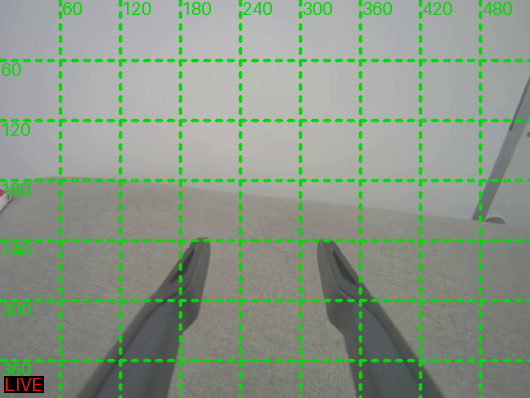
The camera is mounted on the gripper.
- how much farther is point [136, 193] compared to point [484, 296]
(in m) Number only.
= 0.214
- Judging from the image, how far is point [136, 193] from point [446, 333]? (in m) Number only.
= 0.468
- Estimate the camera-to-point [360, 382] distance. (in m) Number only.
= 0.066
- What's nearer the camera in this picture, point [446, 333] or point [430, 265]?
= point [446, 333]
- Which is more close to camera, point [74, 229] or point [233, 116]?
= point [74, 229]
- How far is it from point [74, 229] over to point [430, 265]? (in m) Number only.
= 0.454
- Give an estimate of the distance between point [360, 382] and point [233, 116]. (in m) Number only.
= 0.543
